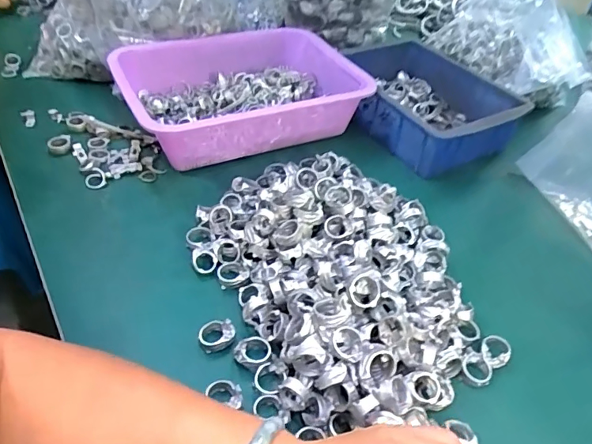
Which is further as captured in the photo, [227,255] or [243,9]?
[243,9]

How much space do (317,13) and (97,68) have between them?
350 millimetres

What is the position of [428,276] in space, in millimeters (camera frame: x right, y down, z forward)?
(122, 50, 422)

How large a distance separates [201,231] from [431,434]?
0.295 metres

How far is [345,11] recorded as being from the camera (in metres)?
0.722

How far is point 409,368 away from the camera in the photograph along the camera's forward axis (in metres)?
0.354

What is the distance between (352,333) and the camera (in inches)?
13.89

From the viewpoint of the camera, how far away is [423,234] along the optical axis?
49.2 cm

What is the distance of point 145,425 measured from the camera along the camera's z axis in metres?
0.274

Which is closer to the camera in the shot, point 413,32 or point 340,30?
point 340,30

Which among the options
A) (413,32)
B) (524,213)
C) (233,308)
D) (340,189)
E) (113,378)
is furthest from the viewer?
(413,32)

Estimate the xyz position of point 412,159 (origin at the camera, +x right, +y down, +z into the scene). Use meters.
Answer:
(0.147, -0.079, 0.582)

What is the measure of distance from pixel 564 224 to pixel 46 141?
2.089ft

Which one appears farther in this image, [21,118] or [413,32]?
[413,32]

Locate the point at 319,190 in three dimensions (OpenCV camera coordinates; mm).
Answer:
(24, -32, 474)

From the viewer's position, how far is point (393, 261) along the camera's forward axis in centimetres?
42.7

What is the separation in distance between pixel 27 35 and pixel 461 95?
2.358ft

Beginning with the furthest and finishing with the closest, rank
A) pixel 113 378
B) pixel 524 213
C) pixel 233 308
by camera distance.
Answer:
pixel 524 213
pixel 233 308
pixel 113 378

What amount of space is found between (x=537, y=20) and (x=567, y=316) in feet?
1.610

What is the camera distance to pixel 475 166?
0.615 meters

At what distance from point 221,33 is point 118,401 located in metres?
0.539

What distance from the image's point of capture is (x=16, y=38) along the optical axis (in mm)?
770

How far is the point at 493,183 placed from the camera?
60.2 centimetres
